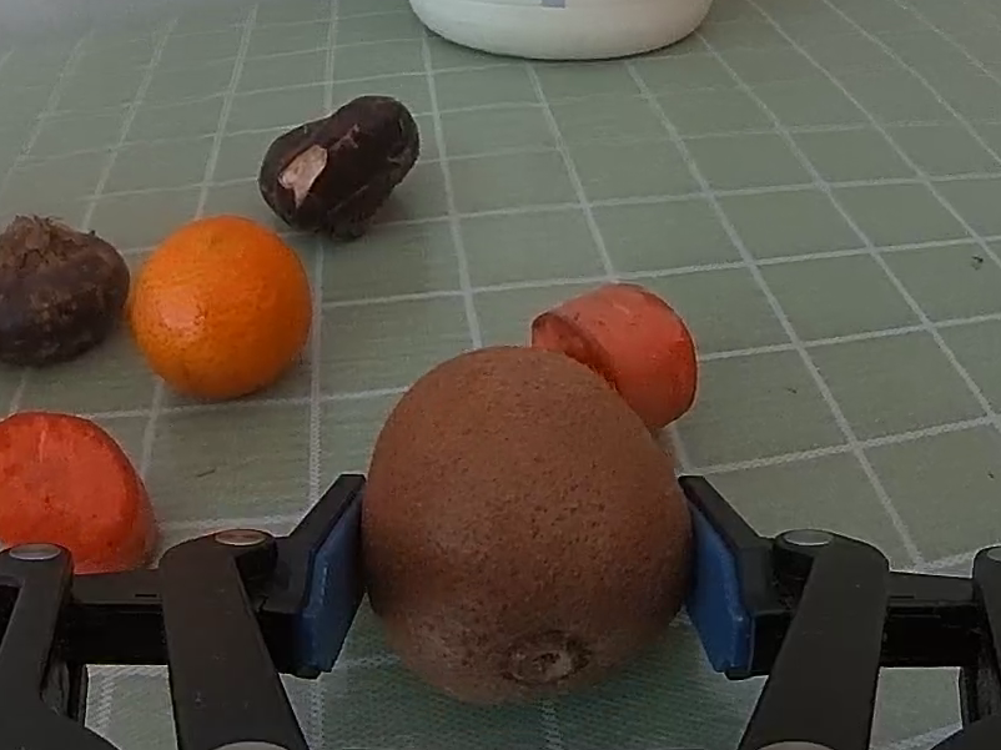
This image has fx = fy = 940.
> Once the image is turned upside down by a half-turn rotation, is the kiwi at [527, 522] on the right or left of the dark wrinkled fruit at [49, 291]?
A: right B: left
B
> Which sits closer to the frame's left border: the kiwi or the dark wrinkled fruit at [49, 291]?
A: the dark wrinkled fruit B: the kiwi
A
